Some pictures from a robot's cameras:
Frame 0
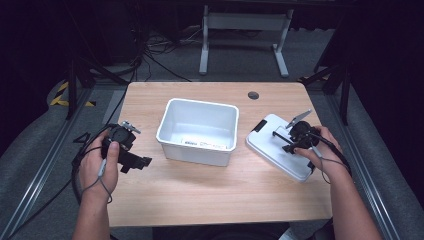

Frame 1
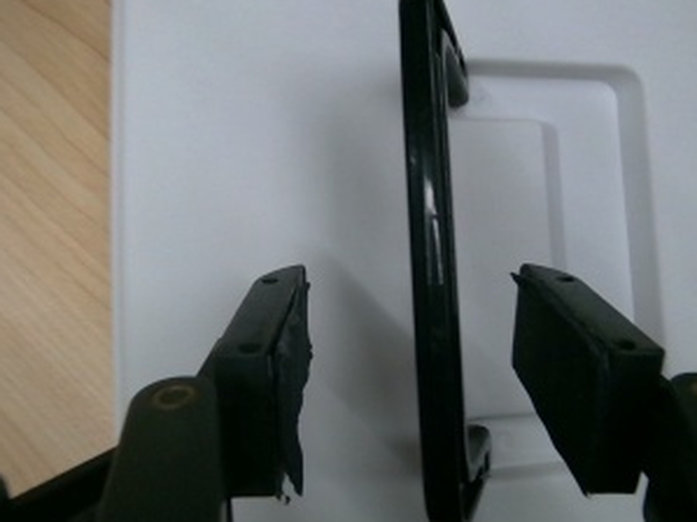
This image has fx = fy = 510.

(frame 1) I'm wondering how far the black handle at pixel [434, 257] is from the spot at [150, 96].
8.7 cm
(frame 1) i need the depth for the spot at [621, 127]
14.3 cm
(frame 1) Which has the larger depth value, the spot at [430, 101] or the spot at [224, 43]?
the spot at [224, 43]
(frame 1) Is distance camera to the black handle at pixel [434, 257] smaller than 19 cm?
yes
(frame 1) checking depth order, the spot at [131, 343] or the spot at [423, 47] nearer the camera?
the spot at [423, 47]
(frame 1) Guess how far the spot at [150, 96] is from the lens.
12.8 cm
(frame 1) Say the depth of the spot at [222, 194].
12.8 cm
